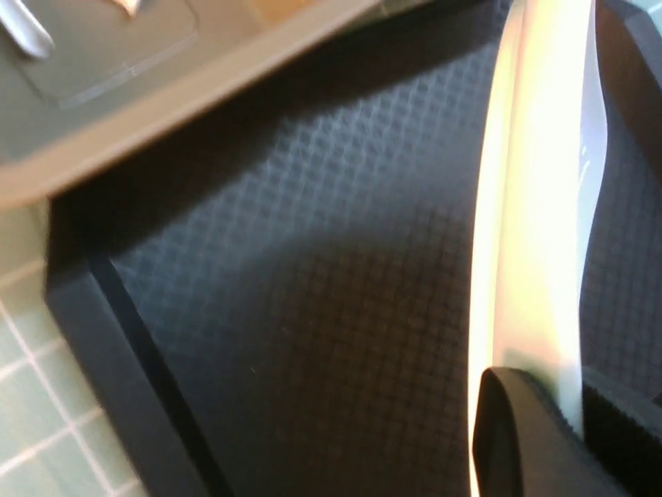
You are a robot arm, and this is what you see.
Operator: Give an estimate of the distance between the white spoon handle seen at <16, 30> and the plate seen at <540, 207>. Give it in cm. Reply in plain English.
Robot: Somewhere around 30.3cm.
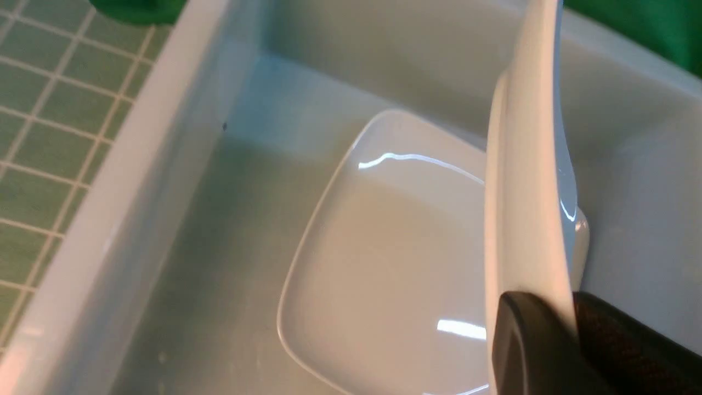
Operator: Give an estimate of the distance between the plate seen at <526, 191> and the spot at <552, 128>. Give it in cm. Reply in plain English.
Robot: Somewhere around 1.5cm.
